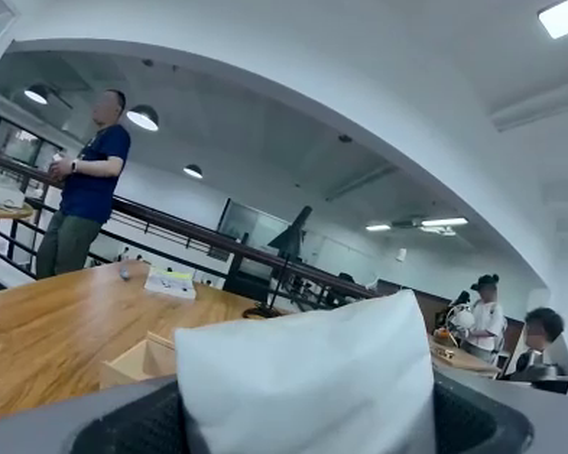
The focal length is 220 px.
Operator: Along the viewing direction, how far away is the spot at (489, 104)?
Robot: 1.88 meters
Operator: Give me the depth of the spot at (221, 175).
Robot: 6.67 meters
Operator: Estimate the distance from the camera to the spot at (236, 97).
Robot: 3.99 meters
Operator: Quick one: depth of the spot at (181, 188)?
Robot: 6.47 meters
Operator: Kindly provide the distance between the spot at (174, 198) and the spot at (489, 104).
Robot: 7.29 meters
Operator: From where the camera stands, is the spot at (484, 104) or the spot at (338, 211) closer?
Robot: the spot at (484, 104)
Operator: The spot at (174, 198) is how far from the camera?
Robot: 6.42 meters
